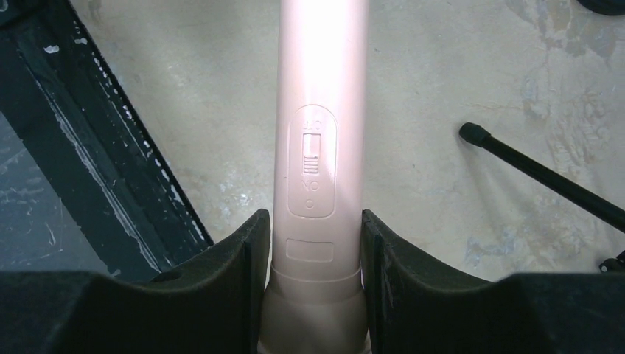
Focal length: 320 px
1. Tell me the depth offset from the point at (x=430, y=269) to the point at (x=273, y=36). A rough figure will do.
22 cm
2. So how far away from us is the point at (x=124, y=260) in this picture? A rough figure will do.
34 cm
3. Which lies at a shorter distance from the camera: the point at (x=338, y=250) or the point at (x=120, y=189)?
The point at (x=338, y=250)
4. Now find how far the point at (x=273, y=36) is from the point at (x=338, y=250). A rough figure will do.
25 cm
